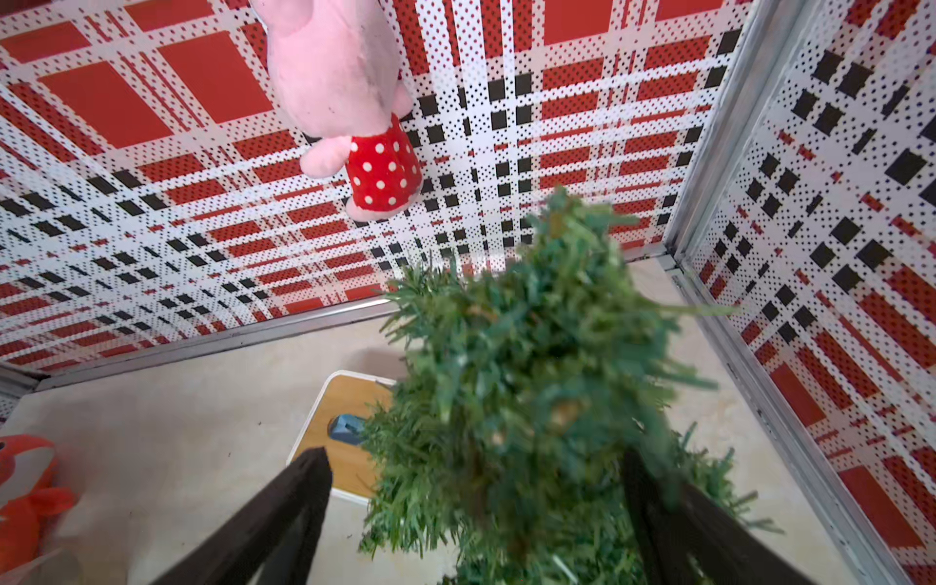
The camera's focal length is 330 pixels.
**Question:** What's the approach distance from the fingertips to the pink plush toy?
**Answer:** ~9.0 inches

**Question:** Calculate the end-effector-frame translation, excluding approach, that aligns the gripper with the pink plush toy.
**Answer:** left: 4.2 inches, up: 4.8 inches

